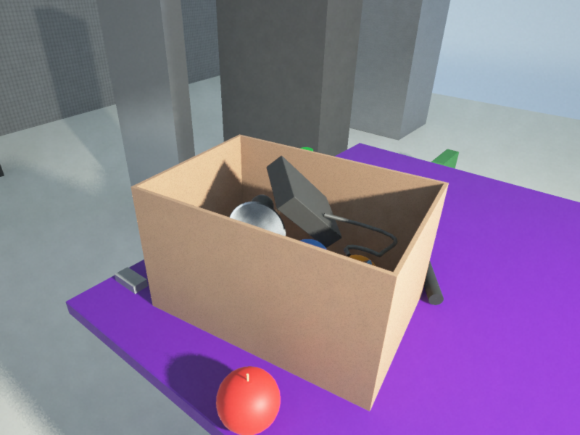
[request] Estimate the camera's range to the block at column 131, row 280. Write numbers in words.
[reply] Seventy-two centimetres
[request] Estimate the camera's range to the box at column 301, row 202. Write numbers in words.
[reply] Fifty-seven centimetres
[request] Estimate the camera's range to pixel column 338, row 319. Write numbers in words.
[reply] Forty-nine centimetres
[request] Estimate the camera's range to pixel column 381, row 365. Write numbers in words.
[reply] Fifty-one centimetres
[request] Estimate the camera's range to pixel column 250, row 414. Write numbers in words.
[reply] Forty-seven centimetres
